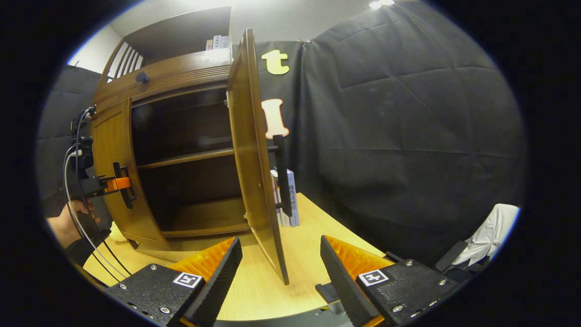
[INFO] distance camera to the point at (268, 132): 1194 mm
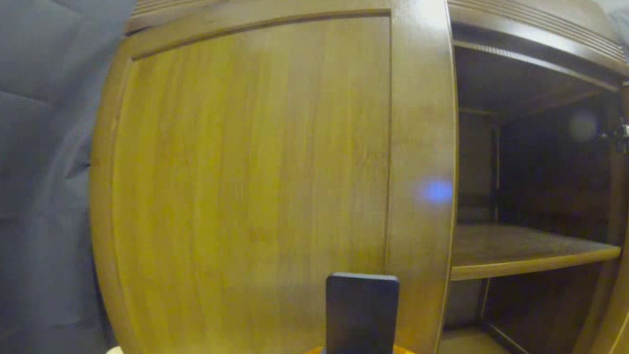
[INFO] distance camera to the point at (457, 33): 238 mm
